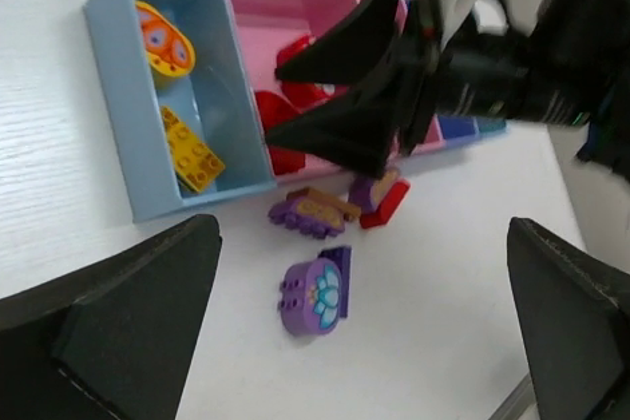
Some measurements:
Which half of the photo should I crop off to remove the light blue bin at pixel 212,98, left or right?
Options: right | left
left

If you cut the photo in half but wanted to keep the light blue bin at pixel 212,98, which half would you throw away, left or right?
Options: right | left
right

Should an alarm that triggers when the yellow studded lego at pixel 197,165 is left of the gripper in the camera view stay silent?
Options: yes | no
no

